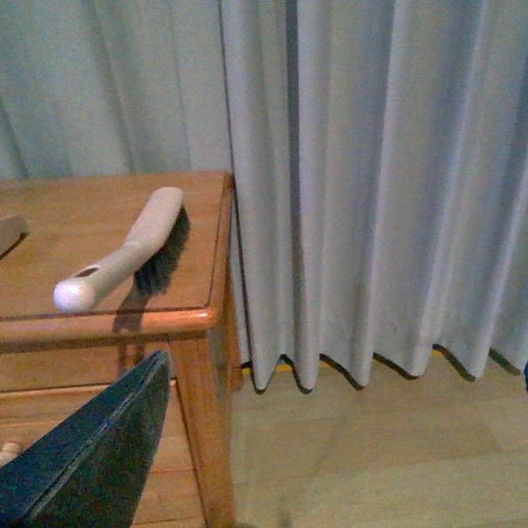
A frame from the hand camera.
Tell me the distance from the camera to the brush at (149, 253).
39.0 centimetres
How far does the camera sit from the wooden nightstand at (34, 362)?
42.9 centimetres
Tell me which way, left or right, the TCP should go for the brush at (149, 253).
left
The wooden nightstand at (34, 362) right of the gripper?
no
